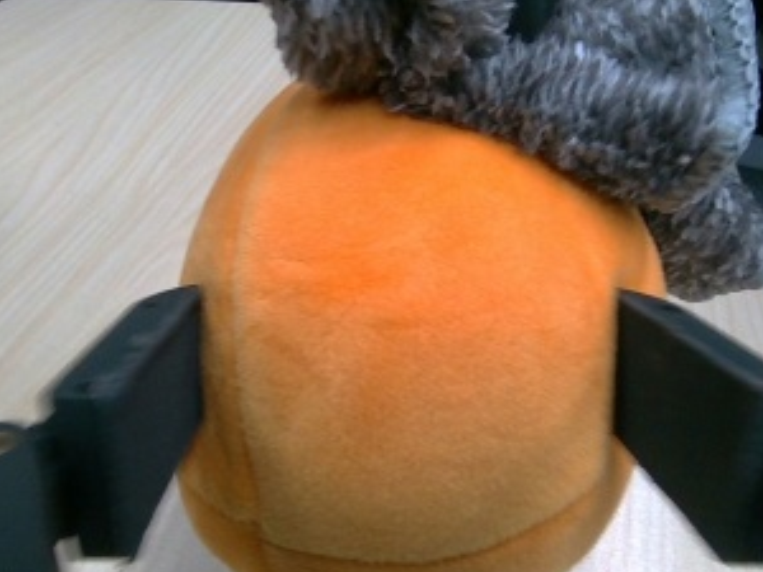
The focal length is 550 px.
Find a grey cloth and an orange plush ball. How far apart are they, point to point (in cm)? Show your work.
Grey cloth: pixel (621, 97), depth: about 9.9 cm
Orange plush ball: pixel (408, 263), depth: about 8.0 cm
Difference across the image: about 5.1 cm
Depth difference = 9.9 - 8.0 = 1.9 cm
Total distance = sqrt(difference across the image^2 + depth difference^2) = sqrt(5.1^2 + 1.9^2) = 5.4 cm
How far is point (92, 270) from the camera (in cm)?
25.1
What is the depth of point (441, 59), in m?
0.096
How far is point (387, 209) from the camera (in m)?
0.083
